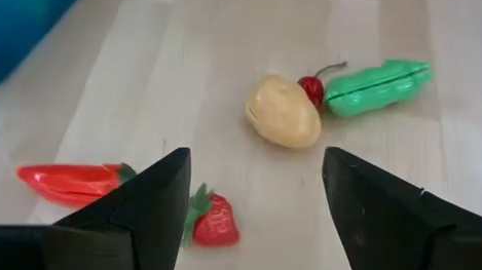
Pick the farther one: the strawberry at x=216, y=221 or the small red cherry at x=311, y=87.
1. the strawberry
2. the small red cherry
2.
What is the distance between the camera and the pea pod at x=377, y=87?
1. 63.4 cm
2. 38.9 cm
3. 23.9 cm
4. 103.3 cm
3.
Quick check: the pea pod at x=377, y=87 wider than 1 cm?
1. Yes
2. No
1.
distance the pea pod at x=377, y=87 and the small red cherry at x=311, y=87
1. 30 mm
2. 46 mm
2.
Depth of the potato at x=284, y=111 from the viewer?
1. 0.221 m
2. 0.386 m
1.
